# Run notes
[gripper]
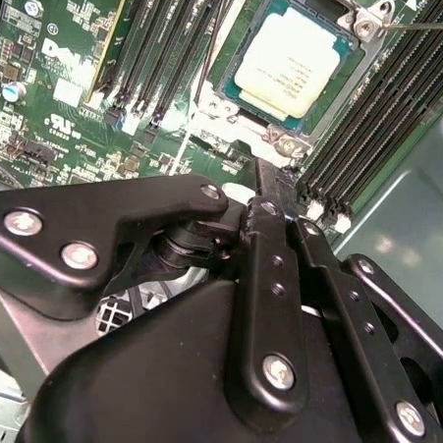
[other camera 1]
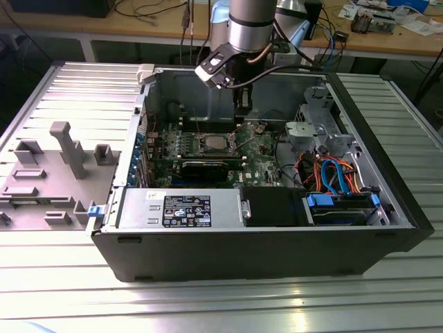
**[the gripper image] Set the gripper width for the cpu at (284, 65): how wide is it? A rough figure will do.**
43 millimeters.

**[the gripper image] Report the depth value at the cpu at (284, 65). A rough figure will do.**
192 millimeters.

